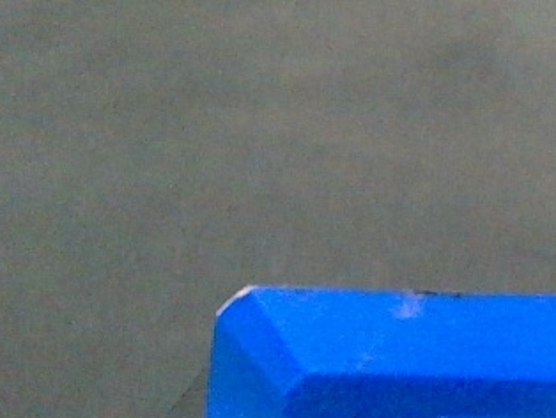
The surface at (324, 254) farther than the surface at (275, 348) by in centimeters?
38.1cm
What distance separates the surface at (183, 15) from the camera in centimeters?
79.2cm
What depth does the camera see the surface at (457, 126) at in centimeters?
56.2cm
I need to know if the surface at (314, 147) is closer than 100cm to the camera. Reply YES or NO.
YES
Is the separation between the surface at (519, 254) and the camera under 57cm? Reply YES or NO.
YES
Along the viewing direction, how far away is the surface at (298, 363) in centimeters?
6.6cm
